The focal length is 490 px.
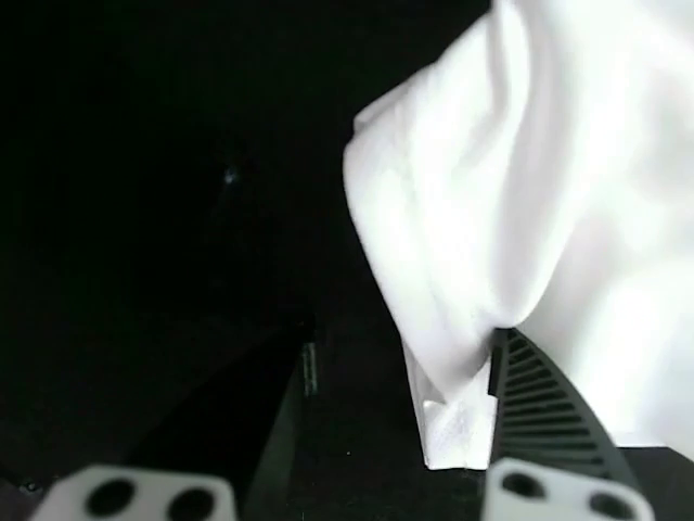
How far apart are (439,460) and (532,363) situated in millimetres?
64

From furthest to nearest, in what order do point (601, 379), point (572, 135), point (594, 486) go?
point (601, 379), point (572, 135), point (594, 486)

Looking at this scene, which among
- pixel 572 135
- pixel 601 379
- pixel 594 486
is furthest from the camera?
pixel 601 379

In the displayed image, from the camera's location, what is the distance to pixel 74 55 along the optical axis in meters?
0.10

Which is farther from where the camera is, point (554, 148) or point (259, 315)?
point (259, 315)

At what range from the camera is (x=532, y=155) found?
0.10 m

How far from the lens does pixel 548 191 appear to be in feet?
0.34

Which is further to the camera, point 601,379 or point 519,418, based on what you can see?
point 601,379

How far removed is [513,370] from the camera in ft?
0.35

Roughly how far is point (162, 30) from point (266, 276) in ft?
0.20

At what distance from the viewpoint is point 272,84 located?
4.05 inches

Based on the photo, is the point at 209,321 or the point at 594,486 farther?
the point at 209,321

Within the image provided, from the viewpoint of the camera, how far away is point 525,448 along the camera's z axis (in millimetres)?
86

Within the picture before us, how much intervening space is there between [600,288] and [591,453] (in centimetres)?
4.4

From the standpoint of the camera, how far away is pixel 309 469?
6.72 inches

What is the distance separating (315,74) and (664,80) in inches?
2.61

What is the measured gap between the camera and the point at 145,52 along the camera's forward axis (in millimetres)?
102

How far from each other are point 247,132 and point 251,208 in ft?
0.06

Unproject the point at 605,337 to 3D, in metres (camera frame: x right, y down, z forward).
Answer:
(0.064, 0.020, 0.121)

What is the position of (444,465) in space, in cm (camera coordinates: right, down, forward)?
(3.2, 6.6, 15.6)

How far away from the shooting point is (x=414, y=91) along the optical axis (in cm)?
10.0

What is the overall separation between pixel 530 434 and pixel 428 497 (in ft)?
0.32

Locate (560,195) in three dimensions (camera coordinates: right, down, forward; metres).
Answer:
(0.045, -0.012, 0.103)
